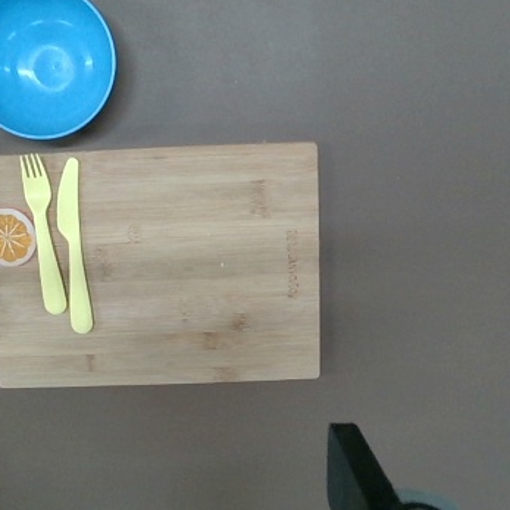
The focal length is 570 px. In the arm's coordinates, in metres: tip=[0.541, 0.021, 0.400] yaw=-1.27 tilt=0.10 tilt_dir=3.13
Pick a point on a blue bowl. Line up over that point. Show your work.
Blue bowl: at (37, 53)
Where the gripper would land: (199, 209)
Error right in the picture: about -0.149 m
Error up in the picture: about 0.150 m
Picture right, in the arm's axes = (cos(yaw), sin(yaw)) = (cos(-1.27), sin(-1.27)) = (0.296, -0.955)
Picture up, in the arm's axes = (-sin(yaw), cos(yaw)) = (0.955, 0.296)
Move = error right * picture right + error up * picture up = -0.149 * (0.296, -0.955) + 0.150 * (0.955, 0.296) = (0.099, 0.187) m
Target = tip + move = (0.541, 0.021) + (0.099, 0.187) = (0.640, 0.208) m
Length of the move = sqrt(0.099^2 + 0.187^2) = 0.212 m
Lined up before the move (within 0.02 m)? 0.212 >= 0.02, so no
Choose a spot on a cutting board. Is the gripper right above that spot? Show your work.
Cutting board: at (200, 235)
Where the gripper would land: (199, 209)
Error right in the picture: about 0.001 m
Error up in the picture: about -0.025 m
Picture right, in the arm's axes = (cos(yaw), sin(yaw)) = (cos(-1.27), sin(-1.27)) = (0.296, -0.955)
Picture up, in the arm's axes = (-sin(yaw), cos(yaw)) = (0.955, 0.296)
Move = error right * picture right + error up * picture up = 0.001 * (0.296, -0.955) + (-0.025) * (0.955, 0.296) = (-0.024, -0.008) m
Target = tip + move = (0.541, 0.021) + (-0.024, -0.008) = (0.517, 0.013) m
Length of the move = sqrt((-0.024)^2 + (-0.008)^2) = 0.025 m
Lined up (within 0.02 m)? 0.025 >= 0.02, so no
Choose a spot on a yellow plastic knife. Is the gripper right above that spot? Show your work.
Yellow plastic knife: at (80, 302)
Where the gripper would land: (199, 209)
Error right in the picture: about -0.120 m
Error up in the picture: about -0.089 m
Picture right, in the arm's axes = (cos(yaw), sin(yaw)) = (cos(-1.27), sin(-1.27)) = (0.296, -0.955)
Picture up, in the arm's axes = (-sin(yaw), cos(yaw)) = (0.955, 0.296)
Move = error right * picture right + error up * picture up = -0.120 * (0.296, -0.955) + (-0.089) * (0.955, 0.296) = (-0.121, 0.088) m
Target = tip + move = (0.541, 0.021) + (-0.121, 0.088) = (0.420, 0.109) m
Length of the move = sqrt((-0.121)^2 + 0.088^2) = 0.150 m
Lined up (within 0.02 m)? 0.150 >= 0.02, so no
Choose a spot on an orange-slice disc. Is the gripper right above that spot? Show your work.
Orange-slice disc: at (8, 232)
Where the gripper would land: (199, 209)
Error right in the picture: about -0.187 m
Error up in the picture: about -0.019 m
Picture right, in the arm's axes = (cos(yaw), sin(yaw)) = (cos(-1.27), sin(-1.27)) = (0.296, -0.955)
Picture up, in the arm's axes = (-sin(yaw), cos(yaw)) = (0.955, 0.296)
Move = error right * picture right + error up * picture up = -0.187 * (0.296, -0.955) + (-0.019) * (0.955, 0.296) = (-0.073, 0.173) m
Target = tip + move = (0.541, 0.021) + (-0.073, 0.173) = (0.468, 0.194) m
Length of the move = sqrt((-0.073)^2 + 0.173^2) = 0.188 m
Lined up (within 0.02 m)? 0.188 >= 0.02, so no
